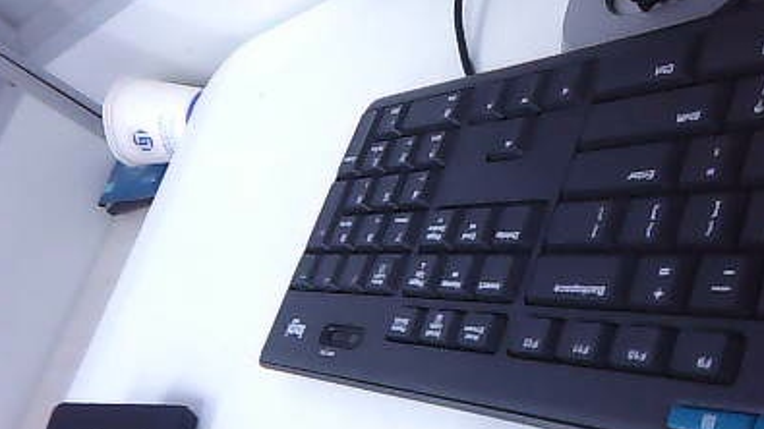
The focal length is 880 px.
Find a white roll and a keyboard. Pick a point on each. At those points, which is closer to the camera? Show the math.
White roll: pixel (147, 113), depth ≈ 69.7 cm
Keyboard: pixel (681, 240), depth ≈ 24.8 cm
Compare the depths: 24.8 < 69.7
Answer: keyboard
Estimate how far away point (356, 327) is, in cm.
34.6
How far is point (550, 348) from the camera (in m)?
0.267
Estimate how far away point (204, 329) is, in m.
0.486
